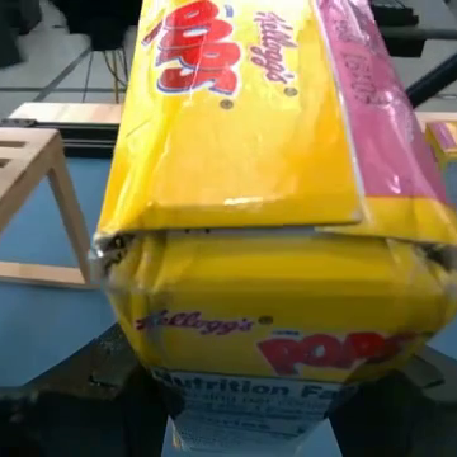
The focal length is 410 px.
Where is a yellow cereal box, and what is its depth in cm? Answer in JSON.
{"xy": [284, 241], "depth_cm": 5.0}
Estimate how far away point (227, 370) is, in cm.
6.3
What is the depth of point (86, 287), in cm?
41.4
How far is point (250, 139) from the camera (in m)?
0.056
